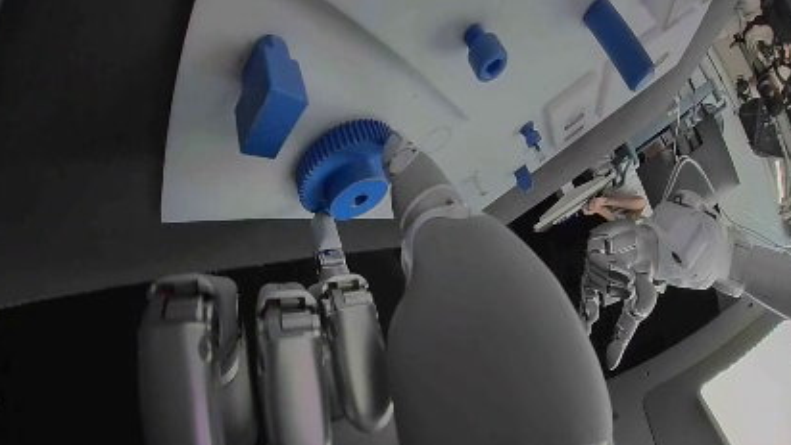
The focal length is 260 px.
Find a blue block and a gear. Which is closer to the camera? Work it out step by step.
Blue block: at (267, 94), depth ≈ 5.5 cm
Gear: at (344, 169), depth ≈ 12.1 cm
Depths: 5.5 < 12.1
Answer: blue block
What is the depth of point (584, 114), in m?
0.206
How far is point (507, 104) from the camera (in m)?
0.154
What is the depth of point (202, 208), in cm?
10.8
